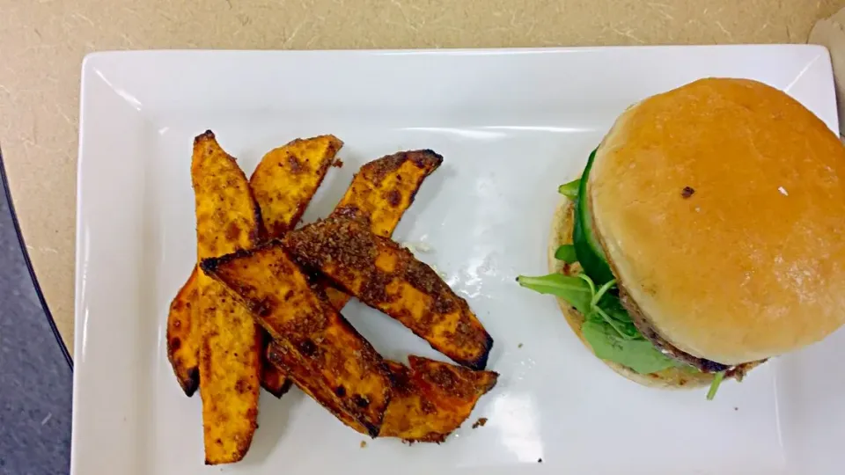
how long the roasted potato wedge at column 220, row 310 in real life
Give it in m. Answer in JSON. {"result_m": 0.119}
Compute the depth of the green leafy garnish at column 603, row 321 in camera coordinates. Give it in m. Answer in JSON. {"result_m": 0.343}
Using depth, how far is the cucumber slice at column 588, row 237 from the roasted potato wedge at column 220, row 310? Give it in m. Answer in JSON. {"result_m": 0.139}
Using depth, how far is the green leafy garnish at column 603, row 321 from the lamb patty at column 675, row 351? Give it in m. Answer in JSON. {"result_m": 0.031}
